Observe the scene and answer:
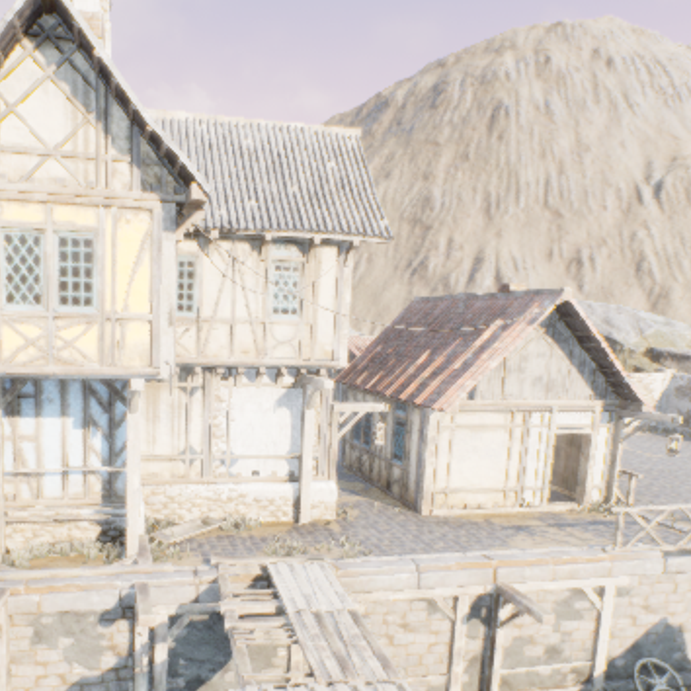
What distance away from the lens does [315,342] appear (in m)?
15.2

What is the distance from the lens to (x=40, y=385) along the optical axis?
11968 millimetres

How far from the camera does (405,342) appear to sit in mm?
21371

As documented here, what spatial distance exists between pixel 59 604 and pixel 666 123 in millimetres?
88930

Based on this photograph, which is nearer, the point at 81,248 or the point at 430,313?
the point at 81,248

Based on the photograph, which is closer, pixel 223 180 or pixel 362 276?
pixel 223 180

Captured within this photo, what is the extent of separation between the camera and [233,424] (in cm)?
1512

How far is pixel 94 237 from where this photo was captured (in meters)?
10.4

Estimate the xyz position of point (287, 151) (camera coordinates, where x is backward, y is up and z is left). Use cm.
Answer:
(-1612, 473, 158)

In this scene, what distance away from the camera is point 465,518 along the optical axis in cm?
1707

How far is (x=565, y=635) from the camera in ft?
47.3

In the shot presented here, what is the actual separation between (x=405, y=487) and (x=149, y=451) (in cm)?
735

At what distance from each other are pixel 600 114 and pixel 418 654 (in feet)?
272

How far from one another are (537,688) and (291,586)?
7.06 m

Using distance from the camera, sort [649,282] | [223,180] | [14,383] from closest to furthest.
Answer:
[14,383] → [223,180] → [649,282]

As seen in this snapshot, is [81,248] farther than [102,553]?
No

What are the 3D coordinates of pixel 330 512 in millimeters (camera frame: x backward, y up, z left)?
(-15965, -4355, 455)

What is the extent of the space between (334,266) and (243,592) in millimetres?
7928

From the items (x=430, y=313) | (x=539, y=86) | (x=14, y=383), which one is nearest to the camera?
(x=14, y=383)

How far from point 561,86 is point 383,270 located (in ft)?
124

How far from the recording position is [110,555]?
478 inches

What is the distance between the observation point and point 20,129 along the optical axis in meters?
9.84

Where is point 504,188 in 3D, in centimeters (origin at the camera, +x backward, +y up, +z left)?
(-7464, 1655, -1633)
